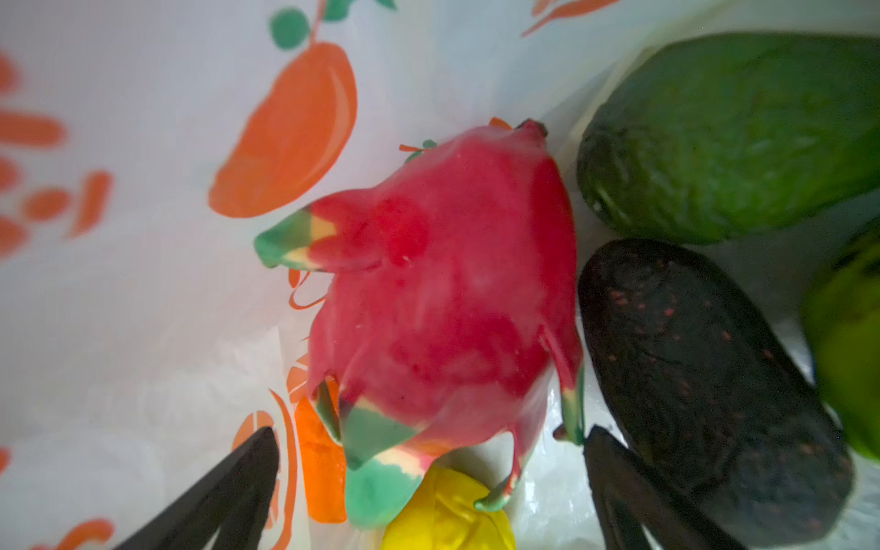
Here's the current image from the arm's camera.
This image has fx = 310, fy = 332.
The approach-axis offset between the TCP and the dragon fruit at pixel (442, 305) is 1 cm.
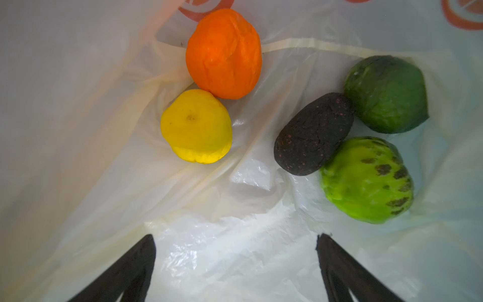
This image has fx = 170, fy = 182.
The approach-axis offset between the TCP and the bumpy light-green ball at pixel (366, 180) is 5 cm.
